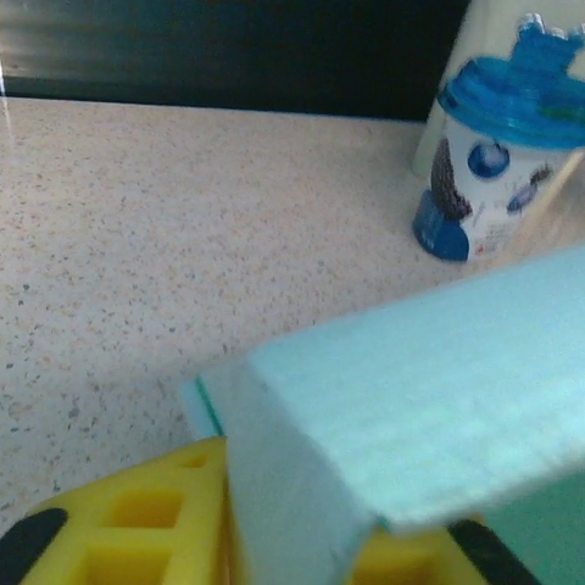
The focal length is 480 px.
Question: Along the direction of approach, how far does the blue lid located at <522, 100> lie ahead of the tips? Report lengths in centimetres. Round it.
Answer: Around 22 centimetres to go.

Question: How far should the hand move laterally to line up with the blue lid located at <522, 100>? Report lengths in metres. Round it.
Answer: 0.15 metres to the right, roughly.

